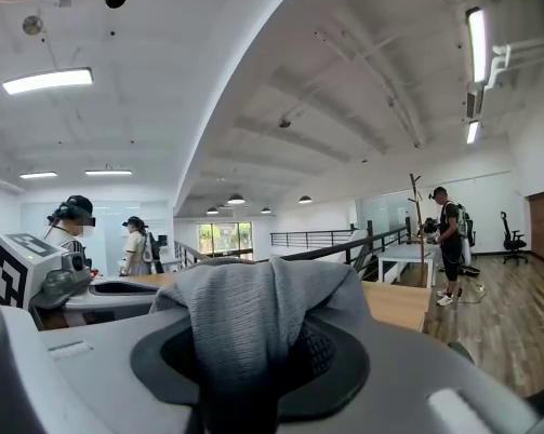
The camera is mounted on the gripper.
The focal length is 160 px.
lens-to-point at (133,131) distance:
9.6 feet
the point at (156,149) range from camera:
12.9 feet
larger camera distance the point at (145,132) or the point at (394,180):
the point at (394,180)
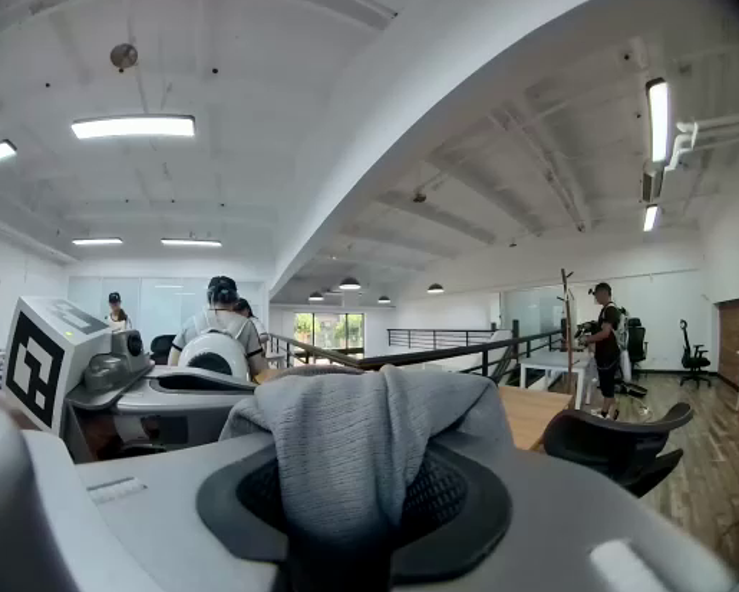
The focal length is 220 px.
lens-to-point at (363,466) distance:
0.3 feet
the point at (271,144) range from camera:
9.1 feet
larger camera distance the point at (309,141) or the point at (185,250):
the point at (185,250)
